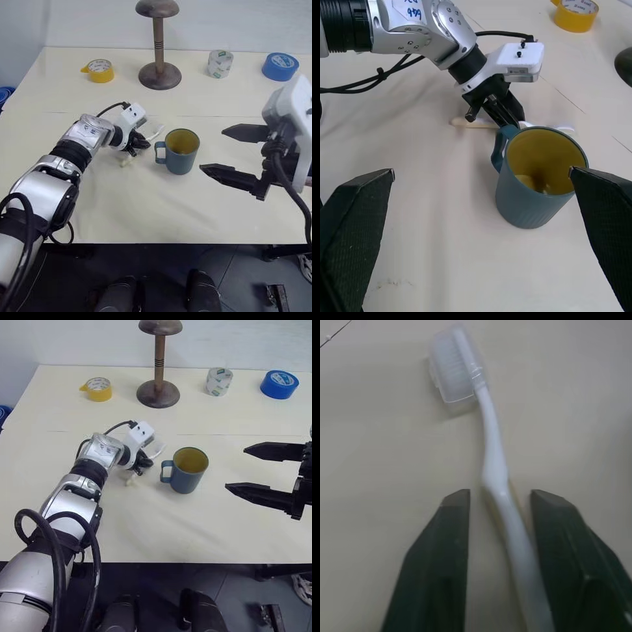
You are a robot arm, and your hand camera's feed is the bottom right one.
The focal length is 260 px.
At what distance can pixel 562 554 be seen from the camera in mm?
66

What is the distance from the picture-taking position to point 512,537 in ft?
0.29

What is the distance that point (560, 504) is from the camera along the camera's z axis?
0.07 meters

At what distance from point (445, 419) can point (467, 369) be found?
1.01 inches

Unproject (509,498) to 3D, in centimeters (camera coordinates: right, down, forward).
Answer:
(1.2, 0.8, 9.1)

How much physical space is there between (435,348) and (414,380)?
0.02 metres

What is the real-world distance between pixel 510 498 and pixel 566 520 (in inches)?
0.99

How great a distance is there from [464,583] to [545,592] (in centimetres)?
2.9

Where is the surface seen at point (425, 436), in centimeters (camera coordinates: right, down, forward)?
(-2.5, -1.9, 12.6)

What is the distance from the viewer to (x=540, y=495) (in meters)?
0.08

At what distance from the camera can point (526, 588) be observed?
0.266 ft

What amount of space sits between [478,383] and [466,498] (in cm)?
6.5

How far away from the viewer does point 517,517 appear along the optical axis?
90 millimetres

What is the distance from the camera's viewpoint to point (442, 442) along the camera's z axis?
0.406ft

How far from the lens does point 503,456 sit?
0.11 metres

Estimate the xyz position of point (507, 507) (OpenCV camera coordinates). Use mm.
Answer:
(11, 11, 90)

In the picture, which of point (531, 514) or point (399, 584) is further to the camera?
point (531, 514)

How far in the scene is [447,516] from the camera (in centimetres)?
7.4

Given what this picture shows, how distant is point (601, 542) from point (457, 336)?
0.12 m
